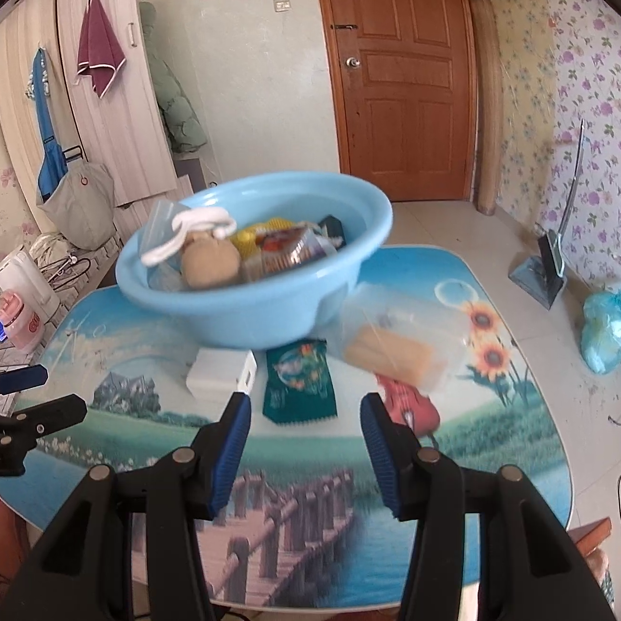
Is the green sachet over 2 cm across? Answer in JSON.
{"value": true}
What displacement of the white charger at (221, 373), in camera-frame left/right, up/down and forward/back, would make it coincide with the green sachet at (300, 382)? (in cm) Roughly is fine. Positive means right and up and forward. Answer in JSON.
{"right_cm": 6, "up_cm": -1, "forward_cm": 0}
